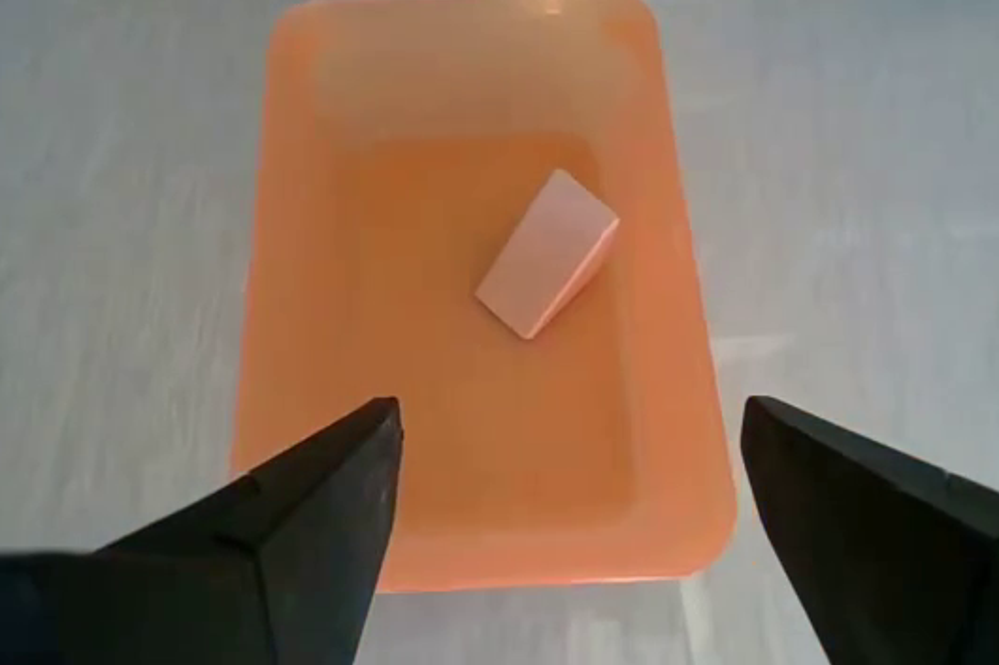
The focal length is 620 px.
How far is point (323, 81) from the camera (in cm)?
22.1
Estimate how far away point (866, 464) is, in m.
0.076
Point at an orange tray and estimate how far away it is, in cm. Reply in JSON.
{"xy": [442, 98], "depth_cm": 24.3}
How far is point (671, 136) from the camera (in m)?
0.189
